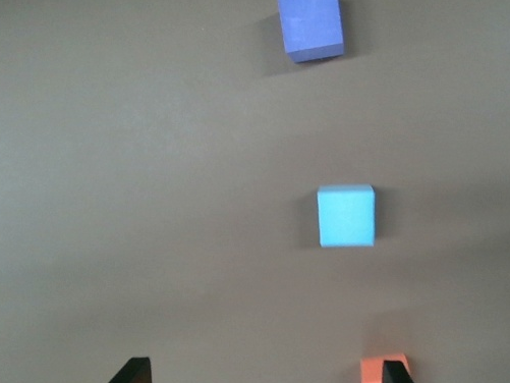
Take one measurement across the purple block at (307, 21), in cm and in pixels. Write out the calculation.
Actual size ≈ 6.1 cm
Edges: (281, 26), (341, 17)
Size in pixels = sqrt((341 - 281)^2 + (26 - 17)^2) = 61 px
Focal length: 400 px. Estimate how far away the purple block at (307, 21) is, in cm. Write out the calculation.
Distance = focal length * actual size / size in pixels = 400 * 6.1 / 61 = 40.0 cm
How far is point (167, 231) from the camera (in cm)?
52.5
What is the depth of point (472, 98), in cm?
44.5
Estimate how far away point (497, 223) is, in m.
0.475
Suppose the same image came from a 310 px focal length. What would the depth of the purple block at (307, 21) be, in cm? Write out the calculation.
Distance = focal length * actual size / size in pixels = 310 * 6.1 / 61 = 31.0 cm
